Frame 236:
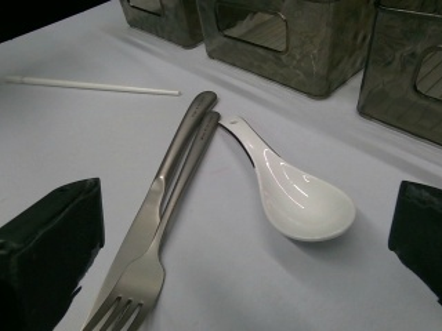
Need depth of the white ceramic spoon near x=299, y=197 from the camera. 172 mm
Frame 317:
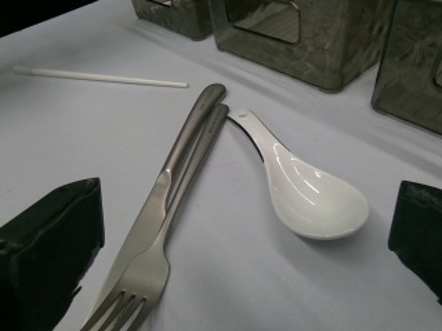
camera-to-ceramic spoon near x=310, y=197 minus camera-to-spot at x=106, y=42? -222 mm
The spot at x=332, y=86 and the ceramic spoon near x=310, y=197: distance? 107 mm
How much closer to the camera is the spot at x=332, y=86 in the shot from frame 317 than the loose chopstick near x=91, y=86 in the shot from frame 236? 91 mm
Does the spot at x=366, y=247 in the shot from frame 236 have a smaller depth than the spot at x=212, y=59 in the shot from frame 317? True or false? true
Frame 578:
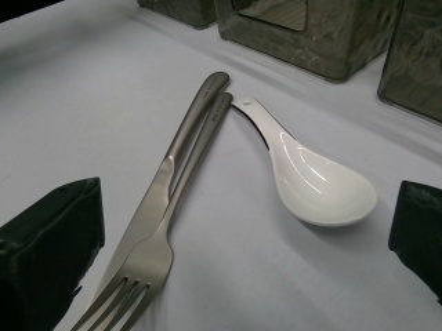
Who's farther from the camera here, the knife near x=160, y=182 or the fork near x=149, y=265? the knife
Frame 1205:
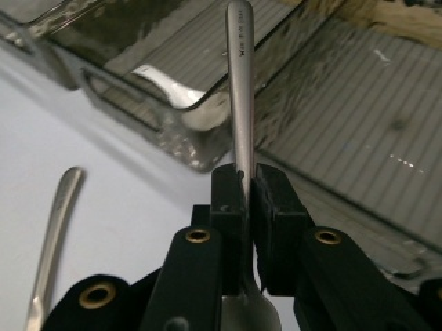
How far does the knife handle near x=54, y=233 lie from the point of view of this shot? 222 mm
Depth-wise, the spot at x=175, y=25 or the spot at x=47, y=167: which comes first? the spot at x=47, y=167
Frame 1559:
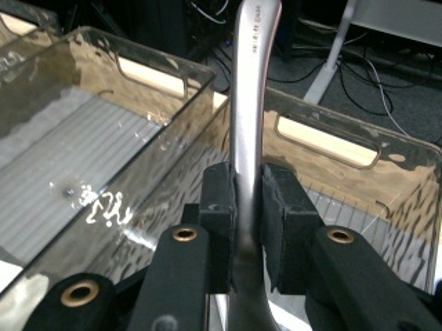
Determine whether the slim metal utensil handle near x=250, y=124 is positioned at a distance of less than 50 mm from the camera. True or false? false
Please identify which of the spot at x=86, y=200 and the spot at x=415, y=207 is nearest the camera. the spot at x=415, y=207
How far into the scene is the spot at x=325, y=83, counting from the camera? 1428 mm
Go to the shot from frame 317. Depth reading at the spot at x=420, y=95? 182 mm
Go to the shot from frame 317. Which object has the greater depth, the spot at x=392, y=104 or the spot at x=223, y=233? the spot at x=392, y=104
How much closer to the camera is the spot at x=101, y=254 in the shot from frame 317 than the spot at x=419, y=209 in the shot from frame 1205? 41 mm
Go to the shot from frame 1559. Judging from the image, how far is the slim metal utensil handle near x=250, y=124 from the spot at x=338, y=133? 152 mm
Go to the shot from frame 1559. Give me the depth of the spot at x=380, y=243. 239 mm
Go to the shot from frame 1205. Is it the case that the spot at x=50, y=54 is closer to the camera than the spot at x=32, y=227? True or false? false
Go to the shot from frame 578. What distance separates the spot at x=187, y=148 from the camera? 206 mm
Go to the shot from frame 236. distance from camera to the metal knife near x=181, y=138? 229 mm
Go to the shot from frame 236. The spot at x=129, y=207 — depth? 196 mm
